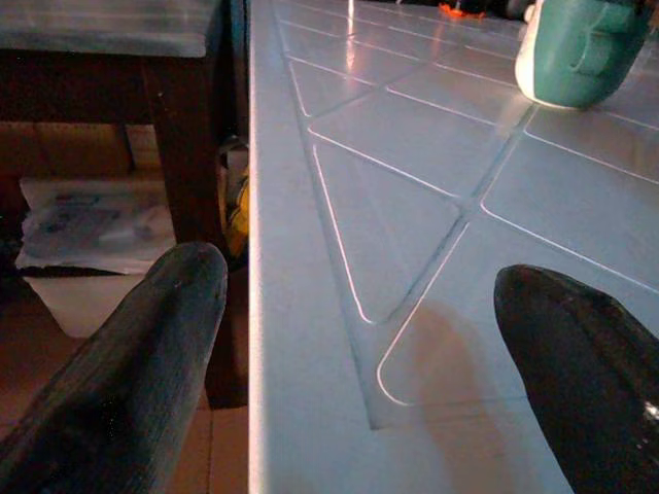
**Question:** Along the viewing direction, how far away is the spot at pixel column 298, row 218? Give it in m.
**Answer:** 0.174 metres

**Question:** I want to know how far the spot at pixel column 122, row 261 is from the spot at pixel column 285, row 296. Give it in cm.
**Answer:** 79.7 centimetres

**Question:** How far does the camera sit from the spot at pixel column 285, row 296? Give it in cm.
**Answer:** 13.8 centimetres

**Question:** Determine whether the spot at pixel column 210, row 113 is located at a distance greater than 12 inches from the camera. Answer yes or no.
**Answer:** yes

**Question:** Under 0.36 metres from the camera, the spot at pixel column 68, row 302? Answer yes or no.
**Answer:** no

